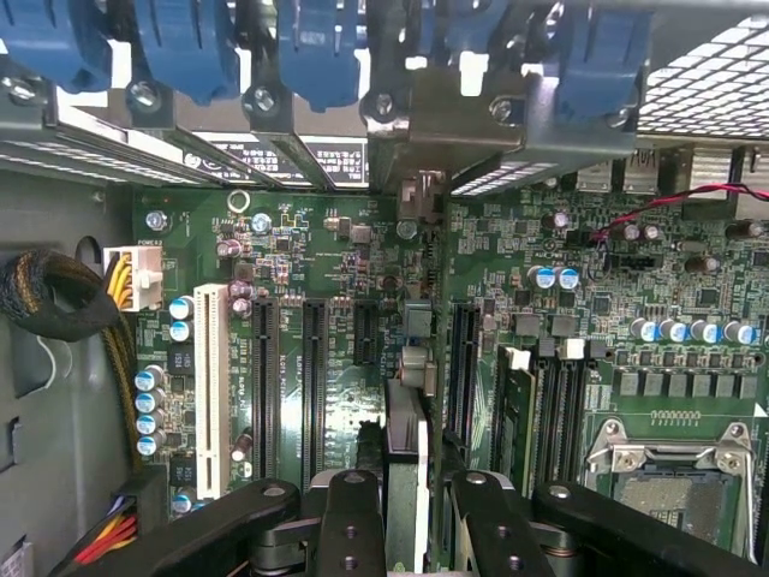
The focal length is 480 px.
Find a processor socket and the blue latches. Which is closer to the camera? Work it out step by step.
Processor socket: pixel (668, 476), depth ~ 20.5 cm
Blue latches: pixel (319, 48), depth ~ 6.8 cm
Depths: 6.8 < 20.5
Closer: blue latches
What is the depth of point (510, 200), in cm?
19.1
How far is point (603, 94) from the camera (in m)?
0.072
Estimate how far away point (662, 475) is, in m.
0.204
